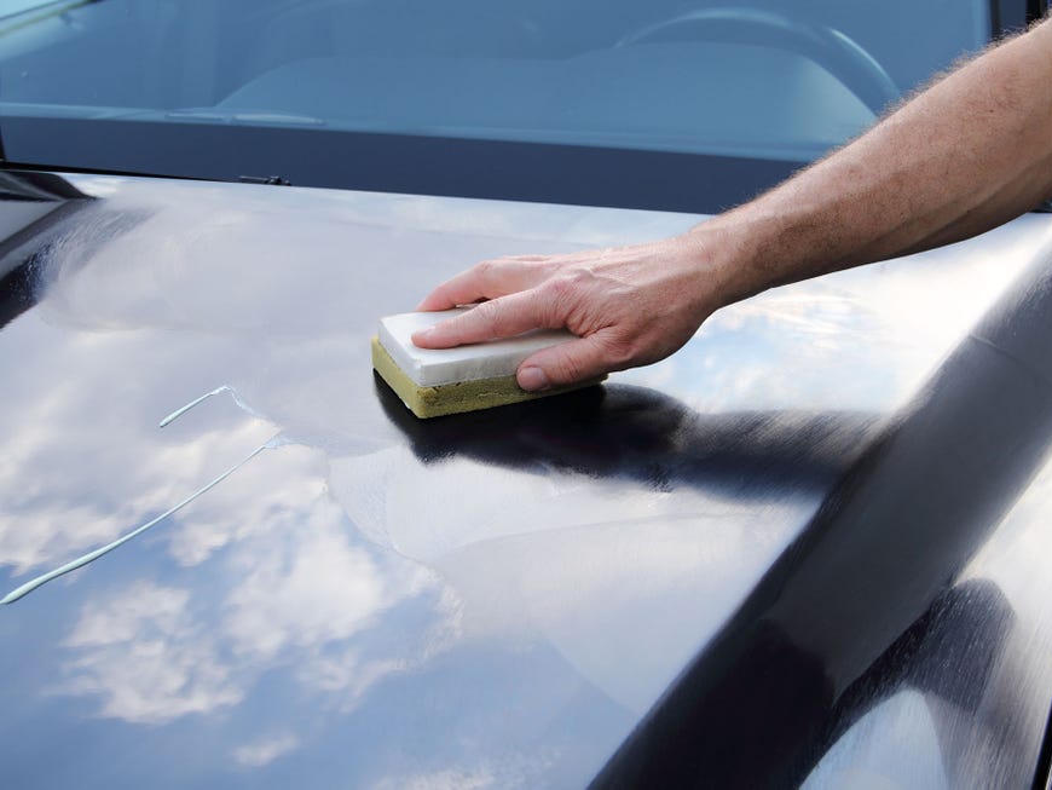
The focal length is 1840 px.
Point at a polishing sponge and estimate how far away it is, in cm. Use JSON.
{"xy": [455, 365], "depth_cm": 102.3}
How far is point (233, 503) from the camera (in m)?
0.94
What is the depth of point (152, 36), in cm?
139.8
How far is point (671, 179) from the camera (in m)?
1.25
